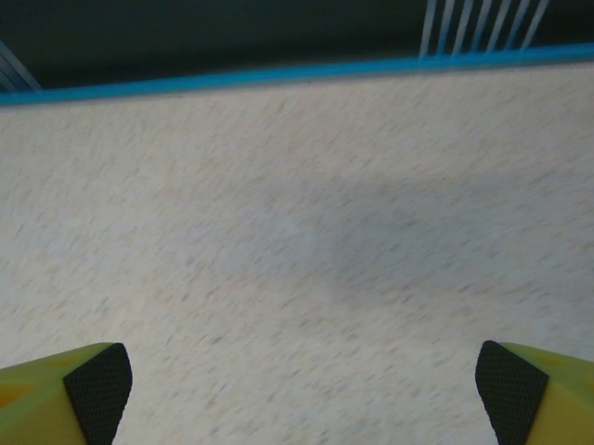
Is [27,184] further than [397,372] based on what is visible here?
Yes

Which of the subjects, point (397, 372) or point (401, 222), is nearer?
point (397, 372)

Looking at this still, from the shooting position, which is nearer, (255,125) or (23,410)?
(23,410)

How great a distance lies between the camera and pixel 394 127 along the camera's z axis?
356mm

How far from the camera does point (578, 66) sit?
1.197 feet

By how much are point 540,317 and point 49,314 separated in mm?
384

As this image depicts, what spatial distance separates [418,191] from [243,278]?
0.547ft

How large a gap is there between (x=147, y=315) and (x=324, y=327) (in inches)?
5.66

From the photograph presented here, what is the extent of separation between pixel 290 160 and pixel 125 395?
284mm

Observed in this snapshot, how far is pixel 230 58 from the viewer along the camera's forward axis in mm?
429

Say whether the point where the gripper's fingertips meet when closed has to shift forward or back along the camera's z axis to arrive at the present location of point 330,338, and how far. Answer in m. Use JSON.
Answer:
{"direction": "forward", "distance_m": 0.172}

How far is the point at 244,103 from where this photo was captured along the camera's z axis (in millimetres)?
405

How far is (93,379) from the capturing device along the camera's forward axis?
7.8cm

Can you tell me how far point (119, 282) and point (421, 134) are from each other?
1.005 ft

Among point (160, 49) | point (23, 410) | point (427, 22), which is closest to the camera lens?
point (23, 410)

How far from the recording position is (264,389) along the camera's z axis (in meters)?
0.253

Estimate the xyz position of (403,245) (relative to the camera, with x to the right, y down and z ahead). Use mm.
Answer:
(84, 15, 292)

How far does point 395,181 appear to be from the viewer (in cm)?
32.3

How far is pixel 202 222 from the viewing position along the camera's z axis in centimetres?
33.1

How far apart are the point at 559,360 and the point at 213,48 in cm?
44.3

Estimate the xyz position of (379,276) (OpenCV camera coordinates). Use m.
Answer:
(0.063, 0.039, 0.283)

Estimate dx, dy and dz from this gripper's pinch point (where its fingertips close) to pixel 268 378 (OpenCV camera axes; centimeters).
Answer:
(-2.2, 7.3, 16.4)

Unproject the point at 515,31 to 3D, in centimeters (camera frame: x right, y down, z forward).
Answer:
(23.1, -20.7, 38.2)

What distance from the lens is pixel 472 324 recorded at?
256mm

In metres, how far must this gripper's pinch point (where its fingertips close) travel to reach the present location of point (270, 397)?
0.180

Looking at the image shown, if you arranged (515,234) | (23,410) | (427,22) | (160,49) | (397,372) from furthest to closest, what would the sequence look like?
(160,49), (427,22), (515,234), (397,372), (23,410)

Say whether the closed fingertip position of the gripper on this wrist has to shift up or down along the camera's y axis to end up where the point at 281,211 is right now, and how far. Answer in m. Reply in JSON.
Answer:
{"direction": "up", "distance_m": 0.047}
